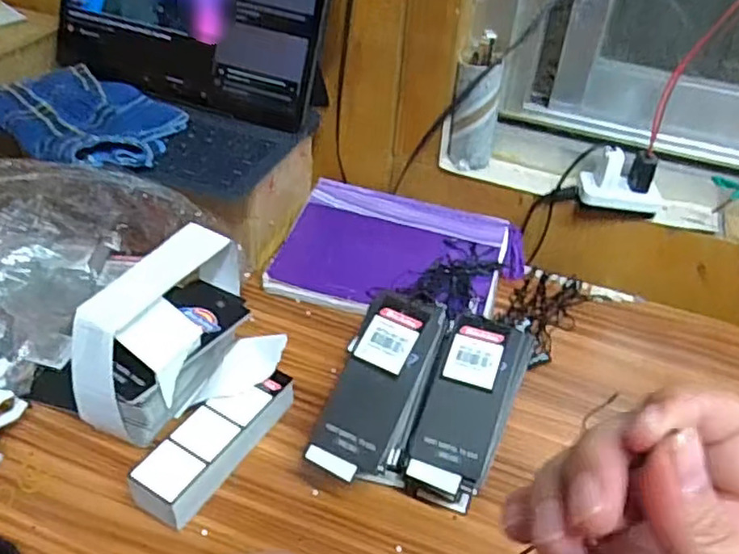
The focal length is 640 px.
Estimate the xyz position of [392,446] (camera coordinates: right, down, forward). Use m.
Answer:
(0.015, 0.111, 0.419)

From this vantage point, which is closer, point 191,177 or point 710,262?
point 191,177

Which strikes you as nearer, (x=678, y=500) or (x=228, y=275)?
(x=678, y=500)

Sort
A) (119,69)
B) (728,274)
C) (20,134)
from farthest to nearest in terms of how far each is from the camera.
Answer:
(119,69), (728,274), (20,134)

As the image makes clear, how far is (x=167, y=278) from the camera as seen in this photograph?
0.439m

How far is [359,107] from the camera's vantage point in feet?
2.078

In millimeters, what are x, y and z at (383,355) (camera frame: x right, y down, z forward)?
(9, 53, 434)

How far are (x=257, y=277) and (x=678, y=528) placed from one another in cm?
47.9

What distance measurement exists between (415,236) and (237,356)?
0.791 ft

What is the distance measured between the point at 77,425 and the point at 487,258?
372mm

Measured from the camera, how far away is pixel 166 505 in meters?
0.386

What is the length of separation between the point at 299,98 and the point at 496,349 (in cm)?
28.9

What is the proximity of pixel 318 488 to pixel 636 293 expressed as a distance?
0.371m

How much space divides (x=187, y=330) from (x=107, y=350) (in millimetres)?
52

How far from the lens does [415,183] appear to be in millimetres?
650

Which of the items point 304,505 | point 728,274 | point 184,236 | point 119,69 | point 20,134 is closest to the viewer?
point 304,505

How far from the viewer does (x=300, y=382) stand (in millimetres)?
504

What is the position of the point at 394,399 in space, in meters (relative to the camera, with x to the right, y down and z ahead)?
(0.017, 0.081, 0.424)

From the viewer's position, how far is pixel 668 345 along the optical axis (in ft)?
1.860

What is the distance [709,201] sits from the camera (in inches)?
23.73

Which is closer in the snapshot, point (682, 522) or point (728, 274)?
point (682, 522)

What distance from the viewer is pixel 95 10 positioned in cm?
61.4

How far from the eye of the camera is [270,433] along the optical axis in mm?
463
